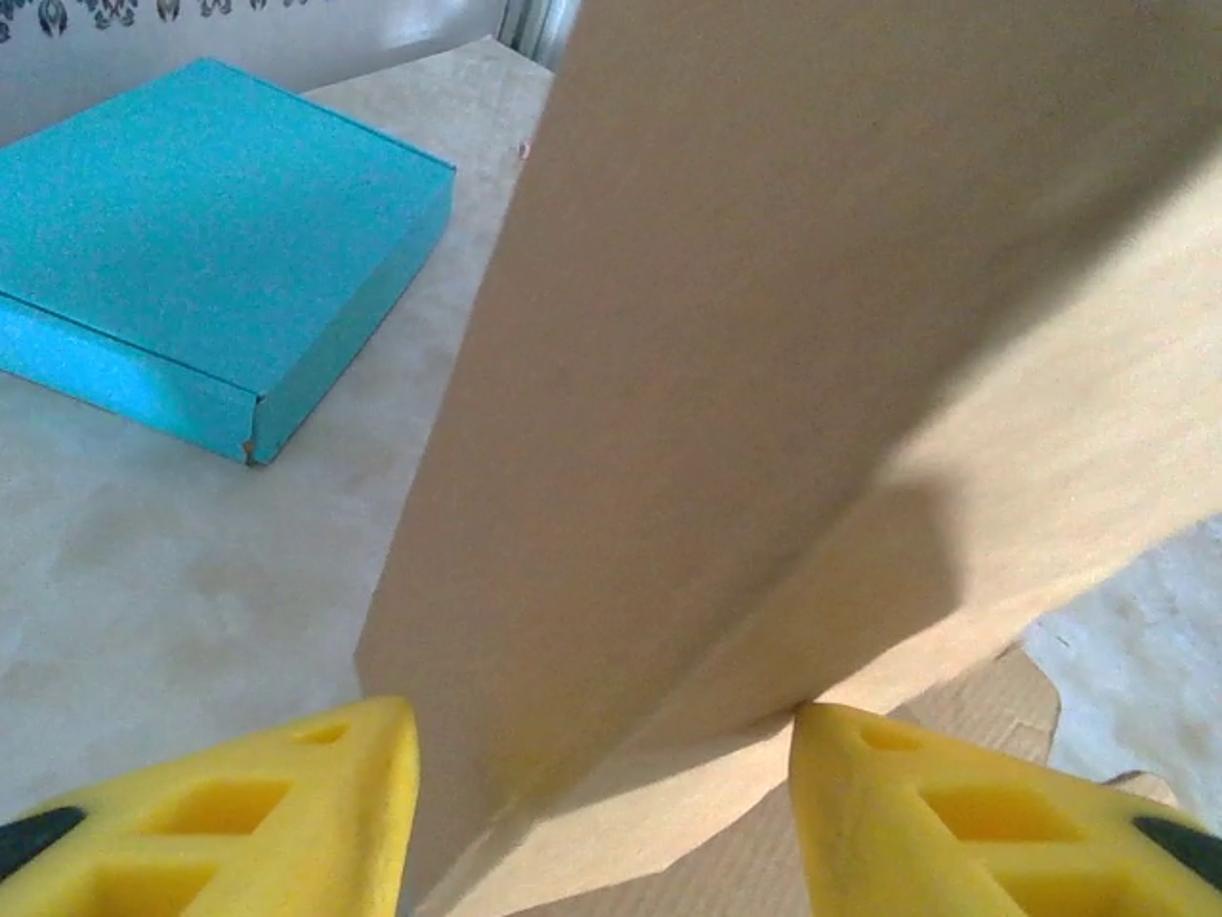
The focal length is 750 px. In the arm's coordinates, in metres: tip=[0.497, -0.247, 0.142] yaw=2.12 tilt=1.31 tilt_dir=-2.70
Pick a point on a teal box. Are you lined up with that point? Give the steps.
Teal box: at (210, 234)
Going straight down, the gripper lands at: (604, 739)
Error right in the picture ≈ -0.122 m
Error up in the picture ≈ 0.210 m
Picture right, in the arm's axes = (cos(yaw), sin(yaw)) = (cos(2.12), sin(2.12)) = (-0.522, 0.853)
Picture up, in the arm's axes = (-sin(yaw), cos(yaw)) = (-0.853, -0.522)
Move = error right × picture right + error up × picture up = -0.122 × (-0.522, 0.853) + 0.210 × (-0.853, -0.522) = (-0.115, -0.214) m
Goal = tip + move = (0.497, -0.247) + (-0.115, -0.214) = (0.382, -0.461) m
Distance to move = √((-0.115)² + (-0.214)²) = 0.243 m
Lined up (within 0.02 m)? 0.243 ≥ 0.02, so no
